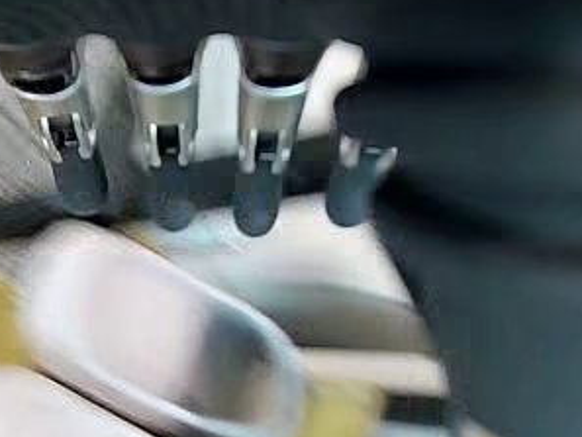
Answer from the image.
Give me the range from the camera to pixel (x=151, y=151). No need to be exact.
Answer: about 15 cm
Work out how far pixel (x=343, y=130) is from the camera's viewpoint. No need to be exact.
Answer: about 7 cm
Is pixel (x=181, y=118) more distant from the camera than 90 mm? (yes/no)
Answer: yes
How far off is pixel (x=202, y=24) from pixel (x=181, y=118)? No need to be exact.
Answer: about 7 cm
